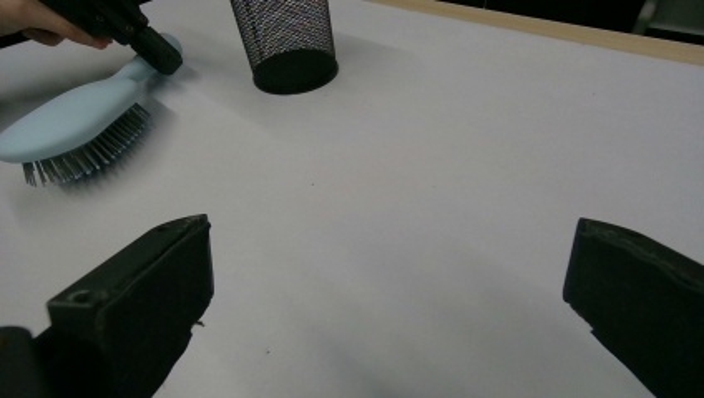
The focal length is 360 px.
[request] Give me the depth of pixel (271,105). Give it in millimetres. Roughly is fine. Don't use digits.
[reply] Three hundred fourteen millimetres.
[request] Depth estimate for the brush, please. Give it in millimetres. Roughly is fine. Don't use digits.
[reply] Two hundred fifty-eight millimetres.
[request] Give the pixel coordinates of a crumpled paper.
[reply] Can't see any crumpled paper.
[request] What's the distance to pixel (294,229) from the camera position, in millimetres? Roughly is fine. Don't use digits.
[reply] Two hundred thirteen millimetres.
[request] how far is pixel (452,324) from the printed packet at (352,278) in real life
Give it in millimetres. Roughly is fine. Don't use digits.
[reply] Not in view.
